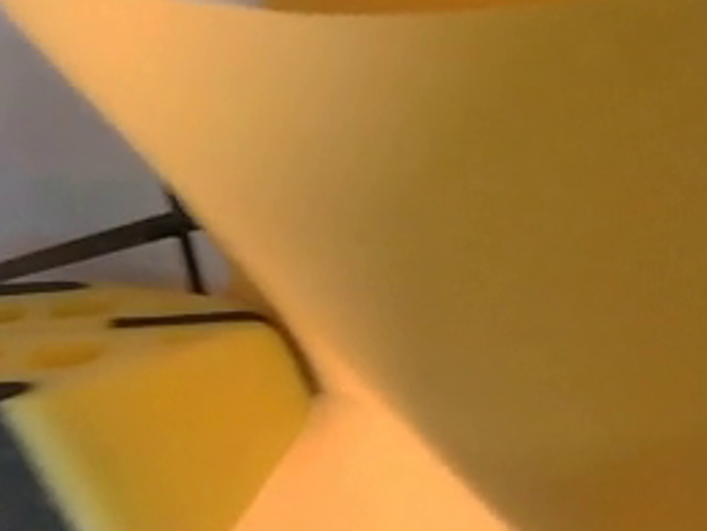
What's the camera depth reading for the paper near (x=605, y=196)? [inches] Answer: 3.8 inches
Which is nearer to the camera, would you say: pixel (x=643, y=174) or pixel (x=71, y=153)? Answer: pixel (x=643, y=174)
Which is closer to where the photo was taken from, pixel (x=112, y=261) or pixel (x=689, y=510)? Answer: pixel (x=689, y=510)
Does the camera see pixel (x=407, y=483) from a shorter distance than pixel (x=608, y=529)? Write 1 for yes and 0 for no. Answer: 0
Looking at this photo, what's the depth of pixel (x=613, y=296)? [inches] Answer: 4.0 inches
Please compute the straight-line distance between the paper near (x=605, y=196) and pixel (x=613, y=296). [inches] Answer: 0.4 inches
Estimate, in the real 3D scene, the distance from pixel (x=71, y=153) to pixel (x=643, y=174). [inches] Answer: 4.5 inches
